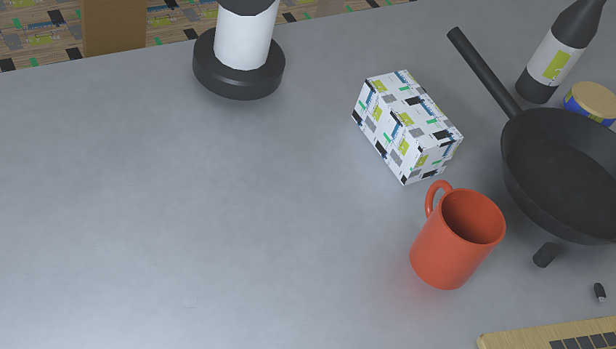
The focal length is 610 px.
Operator: Check the photo: how much farther is the spot at pixel (456, 117) than the box seen at (405, 126)?
Robot: 151 mm.
Operator: Is the cap seen at (545, 254) further back in the scene than the can seen at (592, 102)? (yes/no)
Robot: No.
Operator: Estimate depth: the pan seen at (553, 162).
Robot: 905 mm.
Operator: Is the spot at pixel (185, 29) farther from the camera than the spot at pixel (332, 348)? (yes/no)
Robot: Yes.
